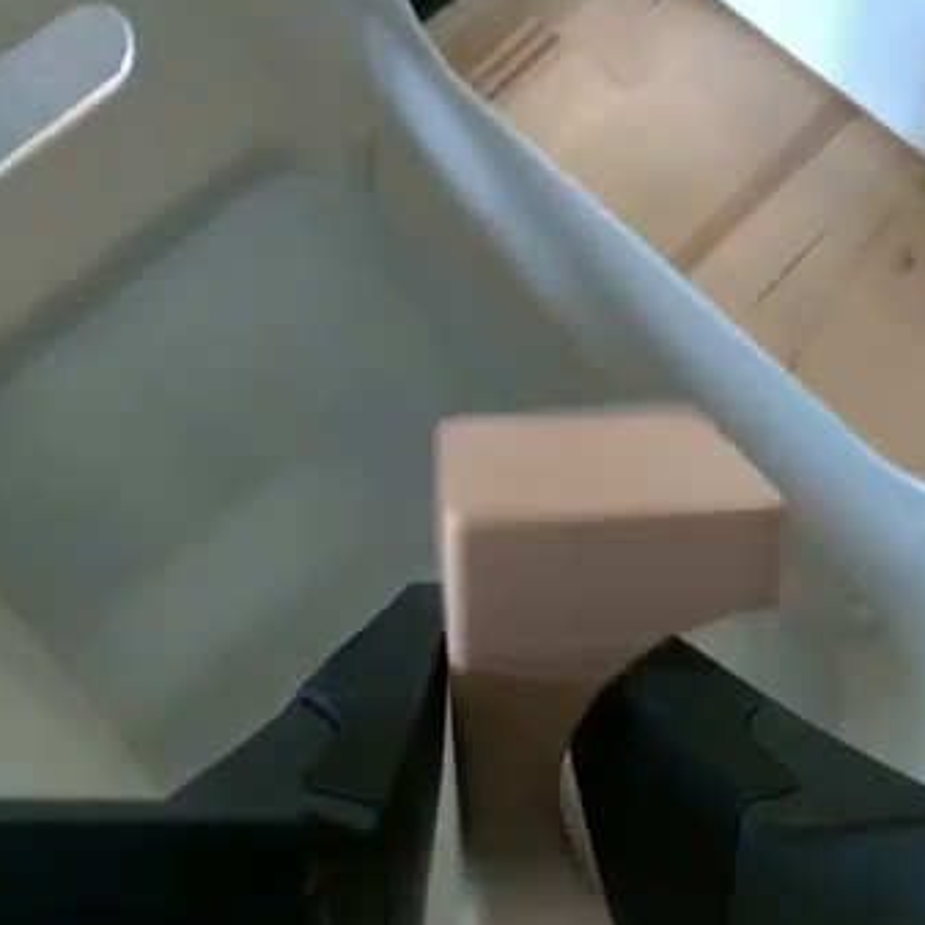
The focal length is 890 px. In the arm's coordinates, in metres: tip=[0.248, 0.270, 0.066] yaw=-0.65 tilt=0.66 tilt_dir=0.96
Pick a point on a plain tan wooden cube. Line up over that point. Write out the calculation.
Plain tan wooden cube: pixel (602, 533)
Spot straight below the gripper: (516, 630)
Gap right in the image ≈ 0.006 m
Gap up in the image ≈ 0.003 m
Image right, in the arm's axes = (cos(yaw), sin(yaw)) = (cos(-0.65), sin(-0.65)) = (0.796, -0.605)
Image up, in the arm's axes = (-sin(yaw), cos(yaw)) = (0.605, 0.796)
Move = gap right × image right + gap up × image up = 0.006 × (0.796, -0.605) + 0.003 × (0.605, 0.796) = (0.007, -0.001) m
Target = tip + move = (0.248, 0.270) + (0.007, -0.001) = (0.255, 0.269) m
Distance to move = √(0.007² + (-0.001)²) = 0.007 m
Already lined up (within 0.02 m)? 0.007 < 0.02, so yes
